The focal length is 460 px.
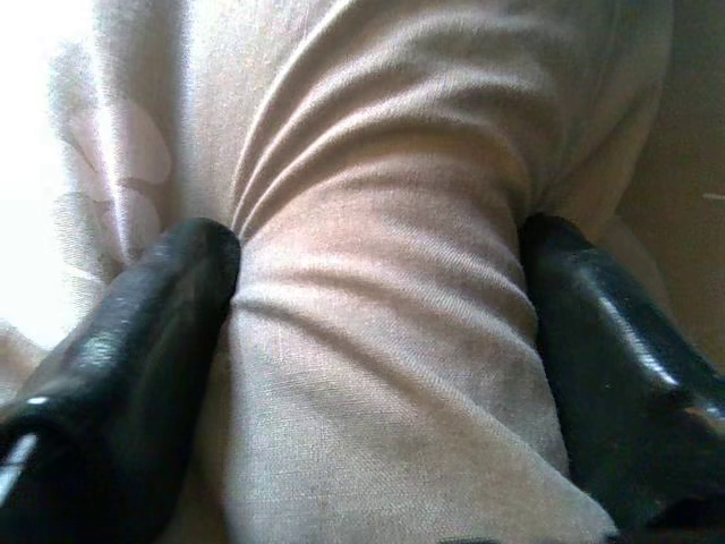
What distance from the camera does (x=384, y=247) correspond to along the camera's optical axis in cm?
6.9

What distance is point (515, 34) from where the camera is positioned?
0.07 meters

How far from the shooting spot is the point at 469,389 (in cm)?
6.3

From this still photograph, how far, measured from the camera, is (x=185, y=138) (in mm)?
94

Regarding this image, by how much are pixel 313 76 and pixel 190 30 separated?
0.03m

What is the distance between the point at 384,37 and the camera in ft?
0.24

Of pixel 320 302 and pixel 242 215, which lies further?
pixel 242 215

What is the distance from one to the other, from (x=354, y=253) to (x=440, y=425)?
1.09 inches

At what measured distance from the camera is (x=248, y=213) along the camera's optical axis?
8.7cm

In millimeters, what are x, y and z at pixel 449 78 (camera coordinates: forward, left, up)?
(72, -14, 30)

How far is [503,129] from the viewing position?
0.247 feet

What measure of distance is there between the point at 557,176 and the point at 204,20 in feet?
0.25

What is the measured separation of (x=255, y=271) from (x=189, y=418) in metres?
0.03

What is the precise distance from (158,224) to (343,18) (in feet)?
0.18

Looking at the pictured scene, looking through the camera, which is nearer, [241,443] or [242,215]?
[241,443]

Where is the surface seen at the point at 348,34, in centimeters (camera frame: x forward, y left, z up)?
(7.5, 0.2, 3.8)

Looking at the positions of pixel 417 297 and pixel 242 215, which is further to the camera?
pixel 242 215

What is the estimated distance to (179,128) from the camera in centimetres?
9.4

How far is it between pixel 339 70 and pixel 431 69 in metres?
0.01

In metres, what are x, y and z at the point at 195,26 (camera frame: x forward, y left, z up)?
(0.090, 0.033, 0.048)

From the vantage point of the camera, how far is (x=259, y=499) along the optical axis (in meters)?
0.06
